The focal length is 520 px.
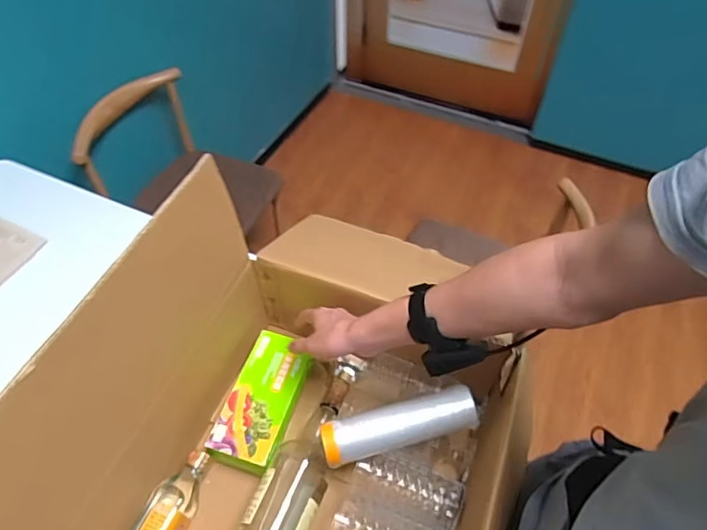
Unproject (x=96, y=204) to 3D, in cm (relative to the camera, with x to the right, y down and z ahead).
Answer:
(-54.4, -12.8, 110.2)

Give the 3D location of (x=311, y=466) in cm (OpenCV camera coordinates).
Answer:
(-5.7, 27.6, 71.2)

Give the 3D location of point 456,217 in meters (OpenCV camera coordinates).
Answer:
(0.501, -0.233, 2.535)

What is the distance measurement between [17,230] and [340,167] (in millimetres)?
1668

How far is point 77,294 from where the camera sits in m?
1.03

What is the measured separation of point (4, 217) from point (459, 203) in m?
1.94

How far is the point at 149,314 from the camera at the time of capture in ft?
2.02

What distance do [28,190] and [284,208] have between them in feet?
4.37

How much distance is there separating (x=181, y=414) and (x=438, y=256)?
461mm

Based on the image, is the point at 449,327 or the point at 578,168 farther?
the point at 578,168

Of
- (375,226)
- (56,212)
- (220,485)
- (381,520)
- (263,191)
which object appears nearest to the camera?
(381,520)

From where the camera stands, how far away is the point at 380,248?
0.84 metres

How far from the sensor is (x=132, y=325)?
1.914 feet

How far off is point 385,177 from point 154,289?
2073mm

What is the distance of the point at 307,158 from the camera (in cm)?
249.4

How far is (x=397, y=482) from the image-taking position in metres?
0.67

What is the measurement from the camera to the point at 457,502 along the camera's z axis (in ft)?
2.14

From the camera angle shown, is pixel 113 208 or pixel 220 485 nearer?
pixel 220 485

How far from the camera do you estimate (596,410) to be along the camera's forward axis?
156.2 centimetres

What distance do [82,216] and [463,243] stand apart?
96.8 centimetres

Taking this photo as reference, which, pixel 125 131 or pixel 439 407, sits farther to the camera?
pixel 125 131

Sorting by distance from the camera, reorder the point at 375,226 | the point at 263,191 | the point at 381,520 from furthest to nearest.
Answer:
1. the point at 375,226
2. the point at 263,191
3. the point at 381,520

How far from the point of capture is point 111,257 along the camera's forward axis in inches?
41.76
